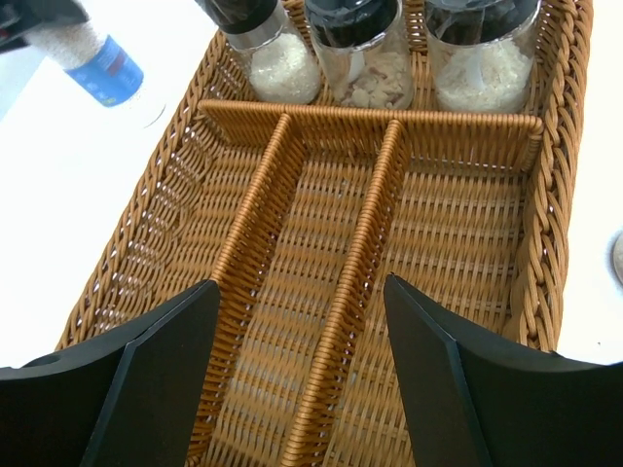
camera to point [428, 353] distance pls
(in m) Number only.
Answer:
0.093
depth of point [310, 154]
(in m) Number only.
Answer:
0.326
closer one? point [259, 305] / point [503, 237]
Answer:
point [503, 237]
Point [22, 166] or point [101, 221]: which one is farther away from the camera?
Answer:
point [22, 166]
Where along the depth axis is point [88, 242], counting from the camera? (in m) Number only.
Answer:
0.385
